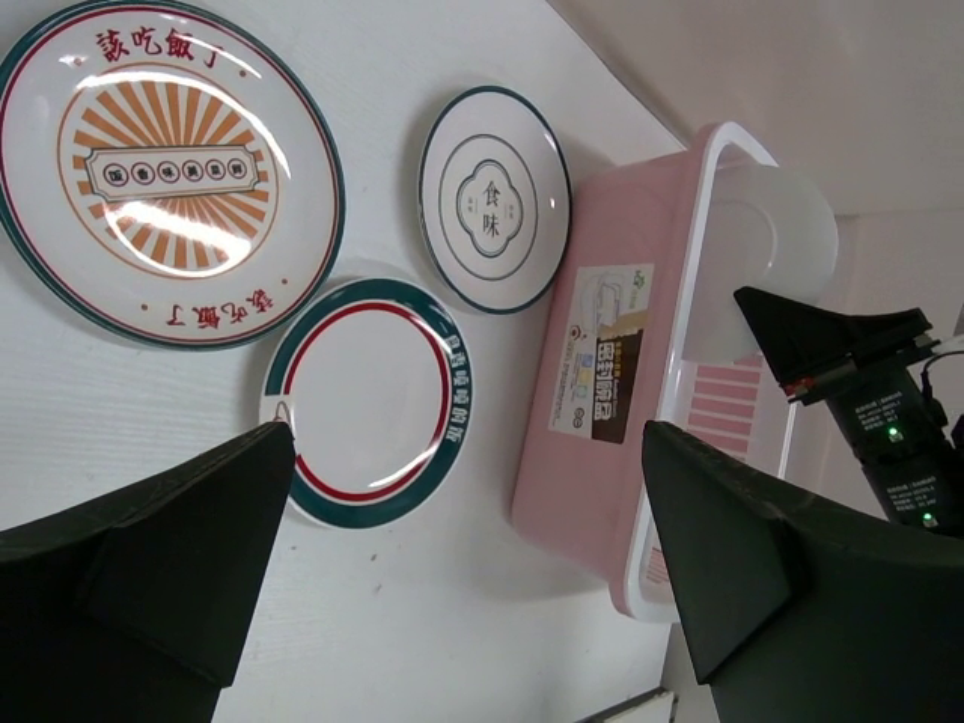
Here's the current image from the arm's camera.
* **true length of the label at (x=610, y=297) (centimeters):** 14.7
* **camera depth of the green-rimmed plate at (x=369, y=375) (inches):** 16.5
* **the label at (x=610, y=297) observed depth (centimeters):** 50.1
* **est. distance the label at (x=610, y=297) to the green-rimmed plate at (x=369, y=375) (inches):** 8.5
